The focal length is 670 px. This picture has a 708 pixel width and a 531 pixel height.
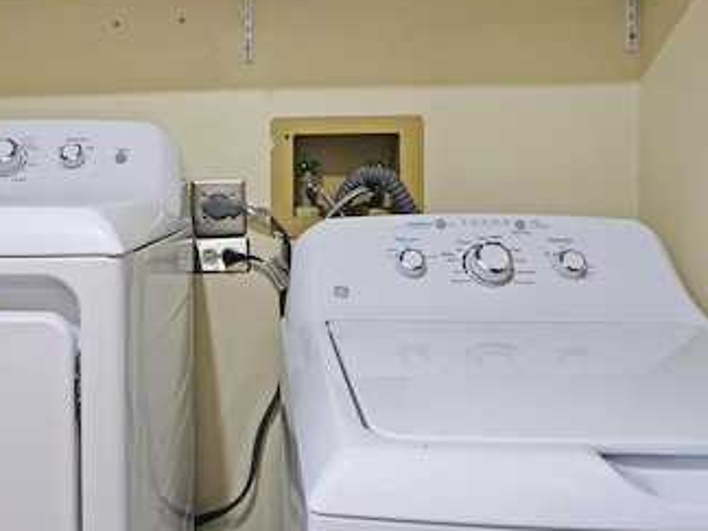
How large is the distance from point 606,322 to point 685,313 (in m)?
0.14

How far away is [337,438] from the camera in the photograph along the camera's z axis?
1.96 feet

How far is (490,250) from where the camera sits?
3.92ft

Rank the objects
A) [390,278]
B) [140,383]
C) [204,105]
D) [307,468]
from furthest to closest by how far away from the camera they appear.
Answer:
[204,105] > [390,278] > [140,383] > [307,468]

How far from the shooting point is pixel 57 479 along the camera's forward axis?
2.19 ft

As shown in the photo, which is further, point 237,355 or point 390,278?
point 237,355

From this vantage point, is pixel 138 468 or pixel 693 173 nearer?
pixel 138 468

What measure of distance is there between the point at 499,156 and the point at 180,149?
67 cm

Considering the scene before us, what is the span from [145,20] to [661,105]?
3.42 ft

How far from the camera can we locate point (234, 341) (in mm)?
1449

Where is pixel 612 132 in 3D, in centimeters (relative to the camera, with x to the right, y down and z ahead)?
(52, -28, 149)

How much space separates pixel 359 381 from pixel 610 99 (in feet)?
3.28

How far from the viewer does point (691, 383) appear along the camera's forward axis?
0.84 m

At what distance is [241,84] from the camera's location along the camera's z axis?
4.52 ft

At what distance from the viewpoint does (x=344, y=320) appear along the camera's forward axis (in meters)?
1.11

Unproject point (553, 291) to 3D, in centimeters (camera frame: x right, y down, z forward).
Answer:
(31, 4, 119)

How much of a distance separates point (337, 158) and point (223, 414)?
2.00ft

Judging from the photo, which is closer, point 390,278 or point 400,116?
point 390,278

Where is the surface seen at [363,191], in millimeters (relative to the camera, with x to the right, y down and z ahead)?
(15, -156, 1402)

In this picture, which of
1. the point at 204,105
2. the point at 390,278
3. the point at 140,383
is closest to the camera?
the point at 140,383

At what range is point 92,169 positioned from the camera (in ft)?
4.00

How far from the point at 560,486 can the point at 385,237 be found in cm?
67

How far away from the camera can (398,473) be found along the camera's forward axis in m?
0.56
